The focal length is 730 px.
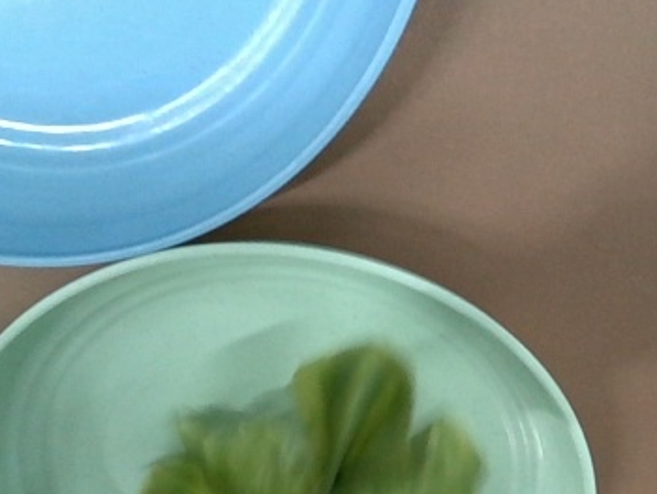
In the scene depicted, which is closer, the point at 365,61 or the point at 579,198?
the point at 365,61

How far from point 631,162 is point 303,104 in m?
0.094

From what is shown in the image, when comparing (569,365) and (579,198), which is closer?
(579,198)

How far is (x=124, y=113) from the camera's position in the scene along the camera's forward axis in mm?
188

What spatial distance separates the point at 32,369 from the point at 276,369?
68 millimetres

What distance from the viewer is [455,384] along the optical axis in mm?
208

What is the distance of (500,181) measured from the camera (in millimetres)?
202

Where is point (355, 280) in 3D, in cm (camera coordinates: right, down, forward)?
(0.8, 1.0, 20.1)

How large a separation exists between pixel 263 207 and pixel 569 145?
0.283 ft

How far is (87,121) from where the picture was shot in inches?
7.46

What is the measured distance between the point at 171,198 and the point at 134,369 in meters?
0.057

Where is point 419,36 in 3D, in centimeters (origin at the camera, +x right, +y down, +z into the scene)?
(2.4, -5.4, 18.8)

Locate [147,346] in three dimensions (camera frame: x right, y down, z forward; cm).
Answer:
(-5.1, 2.8, 20.8)

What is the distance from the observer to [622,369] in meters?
0.223

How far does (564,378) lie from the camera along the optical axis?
0.738 feet

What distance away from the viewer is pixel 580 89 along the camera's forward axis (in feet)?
0.626

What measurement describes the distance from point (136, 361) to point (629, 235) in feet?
0.482

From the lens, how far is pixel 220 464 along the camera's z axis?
204mm

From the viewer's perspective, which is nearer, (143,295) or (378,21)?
(378,21)

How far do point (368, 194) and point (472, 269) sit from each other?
0.126ft

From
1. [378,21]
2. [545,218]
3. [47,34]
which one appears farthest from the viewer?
[545,218]

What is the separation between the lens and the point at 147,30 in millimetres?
181

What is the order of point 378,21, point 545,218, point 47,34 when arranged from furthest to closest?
point 545,218 → point 47,34 → point 378,21
